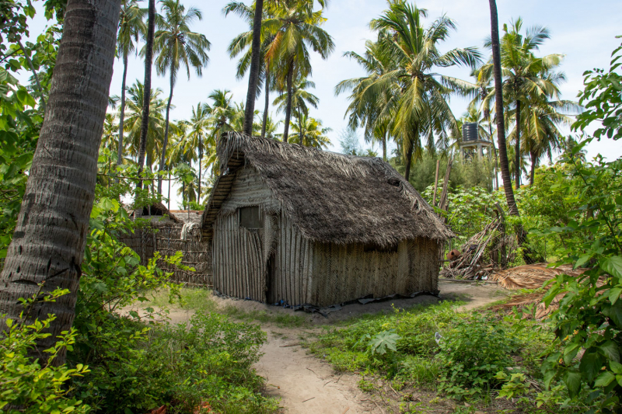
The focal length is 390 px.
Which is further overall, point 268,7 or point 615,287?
point 268,7

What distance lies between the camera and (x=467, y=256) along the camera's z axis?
1283cm

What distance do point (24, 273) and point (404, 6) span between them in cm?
1699

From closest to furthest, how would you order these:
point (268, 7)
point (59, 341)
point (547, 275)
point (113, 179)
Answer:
point (59, 341)
point (113, 179)
point (547, 275)
point (268, 7)

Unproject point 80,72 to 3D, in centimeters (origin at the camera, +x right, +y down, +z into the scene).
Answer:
(-139, -81, 237)

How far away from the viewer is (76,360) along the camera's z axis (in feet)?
9.77

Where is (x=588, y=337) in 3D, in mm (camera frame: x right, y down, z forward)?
(1650, 778, 2340)

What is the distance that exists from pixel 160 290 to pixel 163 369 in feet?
25.8

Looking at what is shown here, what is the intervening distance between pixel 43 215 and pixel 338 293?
675 cm

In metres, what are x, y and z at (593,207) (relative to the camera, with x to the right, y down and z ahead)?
(1.89, 0.01, 2.62)

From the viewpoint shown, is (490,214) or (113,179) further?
(490,214)

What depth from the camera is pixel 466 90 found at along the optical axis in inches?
674

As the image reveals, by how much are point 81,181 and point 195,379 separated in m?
2.06

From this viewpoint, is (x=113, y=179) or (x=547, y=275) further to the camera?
(x=547, y=275)

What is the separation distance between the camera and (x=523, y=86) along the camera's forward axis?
21.0m

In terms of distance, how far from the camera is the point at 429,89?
1647 centimetres

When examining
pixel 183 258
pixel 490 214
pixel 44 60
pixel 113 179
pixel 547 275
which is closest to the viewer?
pixel 44 60

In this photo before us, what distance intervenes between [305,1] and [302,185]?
12861 mm

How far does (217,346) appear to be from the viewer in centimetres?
424

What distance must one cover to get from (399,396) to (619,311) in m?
2.33

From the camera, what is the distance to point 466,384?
4074 mm

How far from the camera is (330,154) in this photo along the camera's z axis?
10.7 meters

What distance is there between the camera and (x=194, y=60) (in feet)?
83.7
